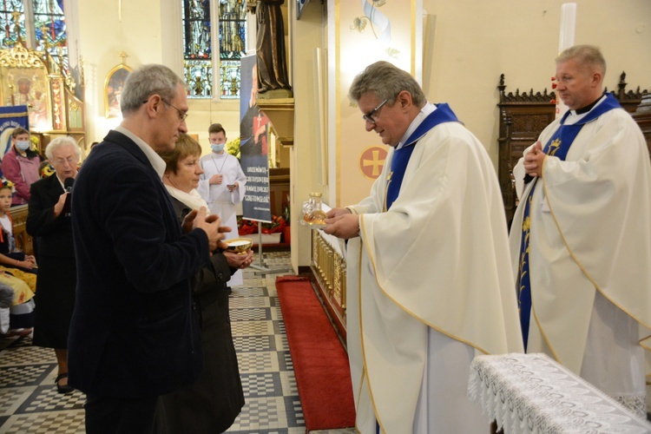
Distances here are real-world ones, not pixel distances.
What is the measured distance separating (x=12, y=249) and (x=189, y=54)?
41.8 feet

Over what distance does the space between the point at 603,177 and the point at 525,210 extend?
21.4 inches

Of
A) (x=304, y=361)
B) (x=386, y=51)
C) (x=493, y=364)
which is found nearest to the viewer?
(x=493, y=364)

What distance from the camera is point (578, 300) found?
2.87 meters

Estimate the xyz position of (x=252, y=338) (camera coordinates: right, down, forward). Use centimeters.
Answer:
(-62, 103, 467)

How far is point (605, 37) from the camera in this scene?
602 cm

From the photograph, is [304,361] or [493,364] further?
[304,361]

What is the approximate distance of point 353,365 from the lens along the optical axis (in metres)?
2.43

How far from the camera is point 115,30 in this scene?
15.6 metres

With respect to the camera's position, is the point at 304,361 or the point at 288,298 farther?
the point at 288,298

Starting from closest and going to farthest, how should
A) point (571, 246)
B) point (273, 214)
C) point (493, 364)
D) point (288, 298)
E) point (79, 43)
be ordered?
point (493, 364) → point (571, 246) → point (288, 298) → point (273, 214) → point (79, 43)

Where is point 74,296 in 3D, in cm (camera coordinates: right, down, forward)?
(-153, 48, 338)

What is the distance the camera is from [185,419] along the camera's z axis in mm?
2297

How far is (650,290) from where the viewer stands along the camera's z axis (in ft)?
9.21

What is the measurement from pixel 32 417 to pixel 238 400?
1.63 meters

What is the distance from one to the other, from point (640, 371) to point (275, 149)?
9820 mm

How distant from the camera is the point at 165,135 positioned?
69.6 inches

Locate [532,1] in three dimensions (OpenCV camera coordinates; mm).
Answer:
(2198, -2290, 5887)

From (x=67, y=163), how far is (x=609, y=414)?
3.25 m

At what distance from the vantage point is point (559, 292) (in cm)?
288

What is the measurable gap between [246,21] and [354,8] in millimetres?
12765

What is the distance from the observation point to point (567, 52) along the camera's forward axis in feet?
9.60

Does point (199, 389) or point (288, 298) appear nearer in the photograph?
point (199, 389)
